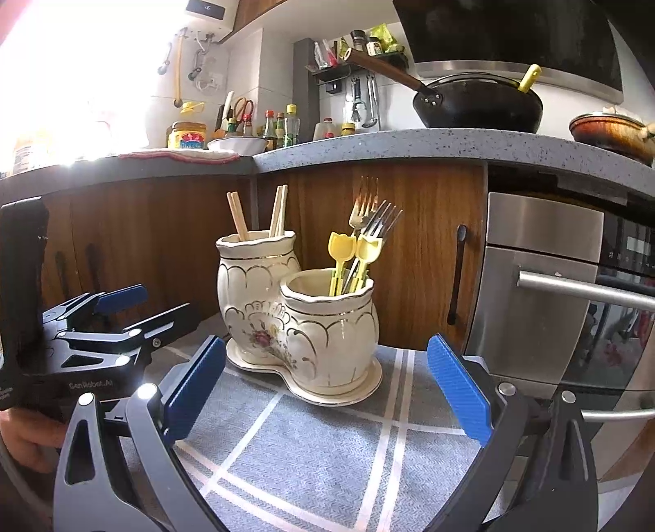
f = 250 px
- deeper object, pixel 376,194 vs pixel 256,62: pixel 256,62
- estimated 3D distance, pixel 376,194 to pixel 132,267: 43.4 cm
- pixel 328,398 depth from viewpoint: 19.9 cm
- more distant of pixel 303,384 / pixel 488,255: pixel 488,255
